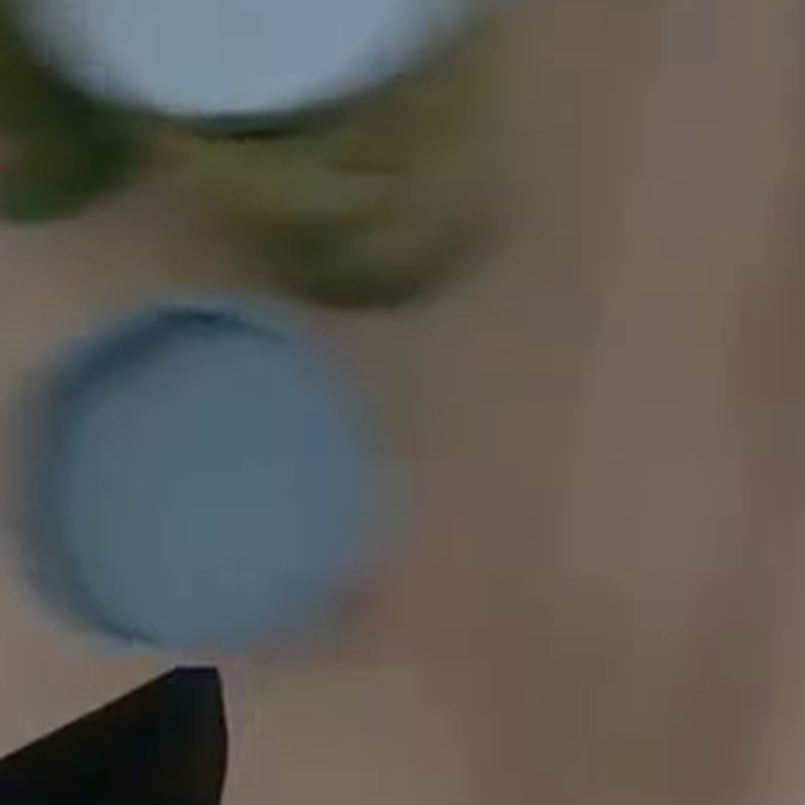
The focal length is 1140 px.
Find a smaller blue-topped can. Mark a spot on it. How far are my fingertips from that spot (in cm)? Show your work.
Where the fingertips would meet: pixel (610, 737), depth ≈ 11.0 cm
Smaller blue-topped can: pixel (201, 474), depth ≈ 19.4 cm
Forward = object depth − fingertip depth = 19.4 − 11.0 = 8.4 cm
Right of the fingertips ≈ -6.2 cm
Down from the fingertips ≈ -3.0 cm
Distance = √(forward² + right² + down²) = √(8.4² + (-6.2)² + (-3.0)²) = 10.9 cm
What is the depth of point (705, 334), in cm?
28.9
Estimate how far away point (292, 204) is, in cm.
18.8
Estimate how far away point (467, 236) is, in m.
0.238
